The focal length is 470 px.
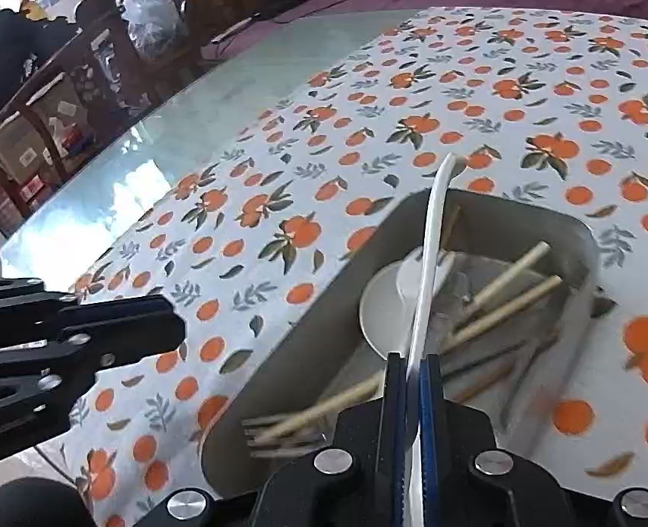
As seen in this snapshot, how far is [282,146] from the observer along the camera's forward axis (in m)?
0.508

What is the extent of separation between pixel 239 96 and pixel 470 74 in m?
0.369

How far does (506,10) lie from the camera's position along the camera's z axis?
61.5 cm

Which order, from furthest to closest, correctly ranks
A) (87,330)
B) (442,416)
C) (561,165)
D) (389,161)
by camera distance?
1. (389,161)
2. (561,165)
3. (87,330)
4. (442,416)

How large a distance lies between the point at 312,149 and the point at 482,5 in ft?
2.721

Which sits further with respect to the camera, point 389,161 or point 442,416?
point 389,161

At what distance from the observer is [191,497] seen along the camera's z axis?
0.241ft

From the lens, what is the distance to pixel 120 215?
1.821 feet

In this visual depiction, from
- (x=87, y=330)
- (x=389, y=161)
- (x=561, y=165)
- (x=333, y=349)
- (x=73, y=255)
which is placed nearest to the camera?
(x=87, y=330)

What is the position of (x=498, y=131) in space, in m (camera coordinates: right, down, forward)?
(0.153, -0.119, 0.386)

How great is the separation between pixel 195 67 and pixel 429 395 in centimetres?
184.3

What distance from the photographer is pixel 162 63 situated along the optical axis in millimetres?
1683

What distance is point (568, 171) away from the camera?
31.8cm

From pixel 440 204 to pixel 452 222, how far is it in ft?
0.405

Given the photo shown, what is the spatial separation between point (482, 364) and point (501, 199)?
0.092 m

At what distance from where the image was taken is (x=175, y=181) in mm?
552

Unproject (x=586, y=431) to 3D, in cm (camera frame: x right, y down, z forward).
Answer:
(12.3, 8.3, 19.0)

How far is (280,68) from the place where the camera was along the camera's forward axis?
0.721 meters

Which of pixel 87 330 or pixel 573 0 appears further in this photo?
pixel 573 0

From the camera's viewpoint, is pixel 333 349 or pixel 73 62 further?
pixel 73 62

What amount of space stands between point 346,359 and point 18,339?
0.181 meters

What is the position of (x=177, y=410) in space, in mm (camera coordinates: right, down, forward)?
(-103, 99, 299)

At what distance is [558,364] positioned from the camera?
21.8cm
